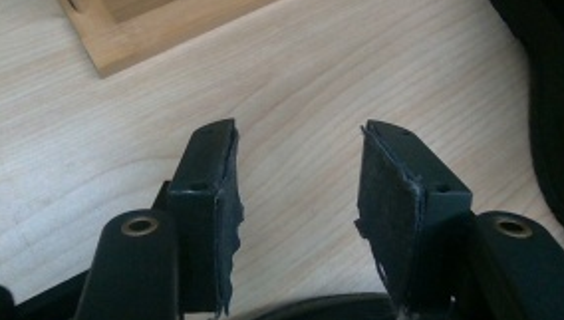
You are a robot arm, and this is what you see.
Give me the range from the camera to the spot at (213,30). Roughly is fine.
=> 238mm.
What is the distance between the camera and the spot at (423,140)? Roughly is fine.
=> 231mm.
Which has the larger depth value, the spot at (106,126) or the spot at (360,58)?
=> The spot at (360,58).
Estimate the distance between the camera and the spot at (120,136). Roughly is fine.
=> 208mm.
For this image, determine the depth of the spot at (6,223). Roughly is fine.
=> 185mm.
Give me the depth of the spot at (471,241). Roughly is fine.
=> 74mm.
